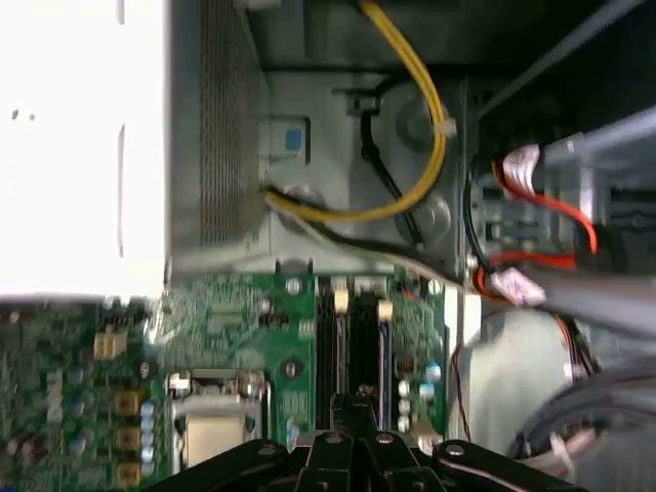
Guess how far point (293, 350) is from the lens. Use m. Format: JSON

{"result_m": 0.212}

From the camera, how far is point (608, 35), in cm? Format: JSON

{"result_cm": 12.0}

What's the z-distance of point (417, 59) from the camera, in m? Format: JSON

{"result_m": 0.136}

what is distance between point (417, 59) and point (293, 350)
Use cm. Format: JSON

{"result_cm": 14.7}

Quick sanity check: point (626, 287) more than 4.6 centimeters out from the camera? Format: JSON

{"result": true}

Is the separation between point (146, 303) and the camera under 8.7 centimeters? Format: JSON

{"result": false}

